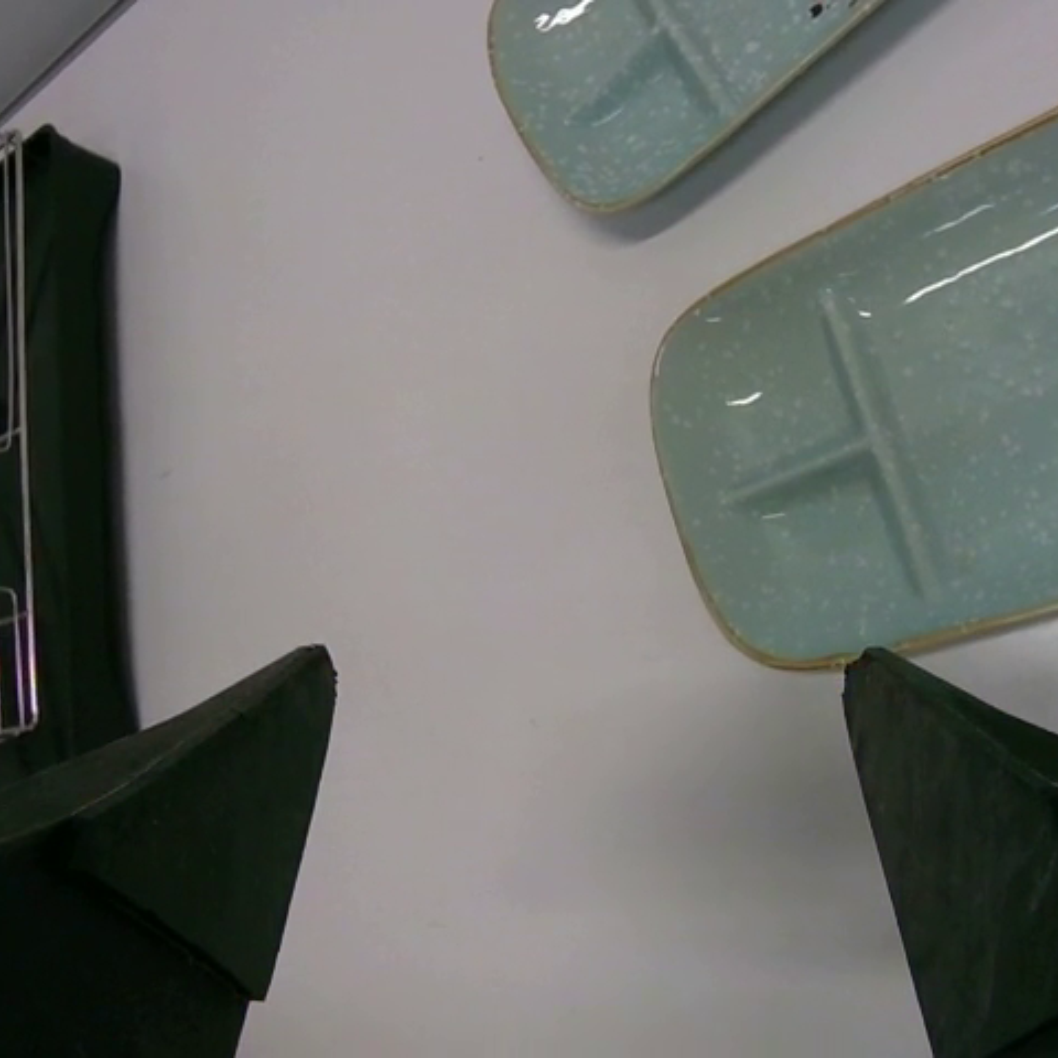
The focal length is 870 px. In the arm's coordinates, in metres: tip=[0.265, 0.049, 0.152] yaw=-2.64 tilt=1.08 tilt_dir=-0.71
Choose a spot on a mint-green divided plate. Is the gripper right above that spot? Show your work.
Mint-green divided plate: pixel (992, 406)
Spot straight below the gripper: (870, 651)
Offset right in the picture ≈ 0.043 m
Offset up in the picture ≈ 0.074 m
Picture right, in the arm's axes = (cos(yaw), sin(yaw)) = (cos(-2.64), sin(-2.64)) = (-0.877, -0.481)
Picture up, in the arm's axes = (-sin(yaw), cos(yaw)) = (0.481, -0.877)
Move = offset right · picture right + offset up · picture up = 0.043 · (-0.877, -0.481) + 0.074 · (0.481, -0.877) = (-0.002, -0.086) m
Target = tip + move = (0.265, 0.049) + (-0.002, -0.086) = (0.263, -0.037) m
Length of the move = √((-0.002)² + (-0.086)²) = 0.086 m
Lined up (within 0.02 m)? 0.086 ≥ 0.02, so no
